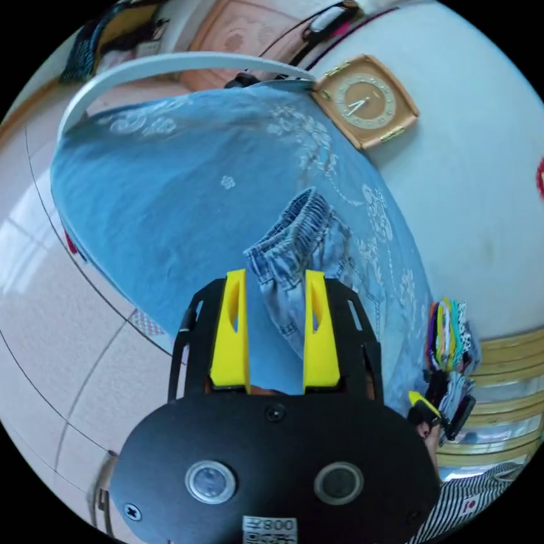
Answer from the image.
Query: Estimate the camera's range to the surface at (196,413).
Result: 1.7 in.
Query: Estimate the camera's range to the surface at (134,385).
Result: 25.0 in.
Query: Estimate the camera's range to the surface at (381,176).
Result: 36.4 in.
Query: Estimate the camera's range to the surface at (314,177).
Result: 18.5 in.
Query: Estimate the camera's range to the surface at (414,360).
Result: 29.8 in.
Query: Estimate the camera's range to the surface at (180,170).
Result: 9.7 in.
